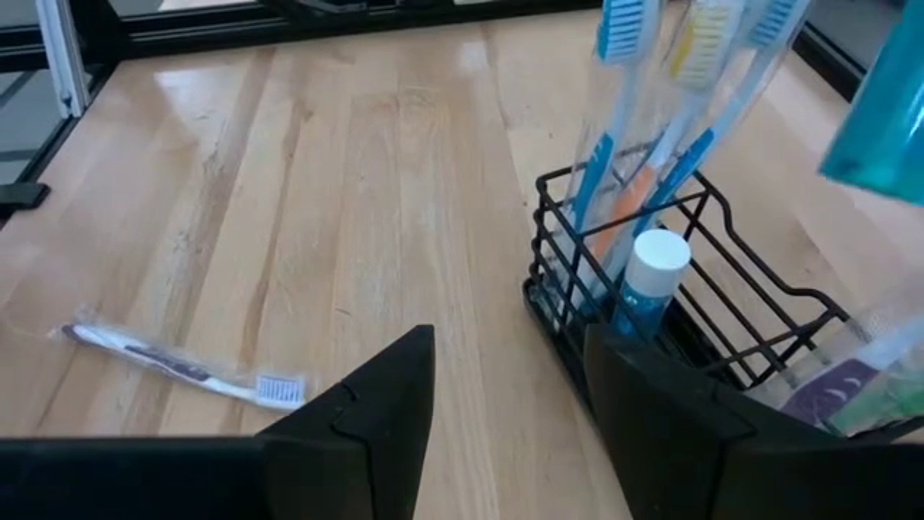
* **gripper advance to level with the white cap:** 8.2 cm
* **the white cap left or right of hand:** right
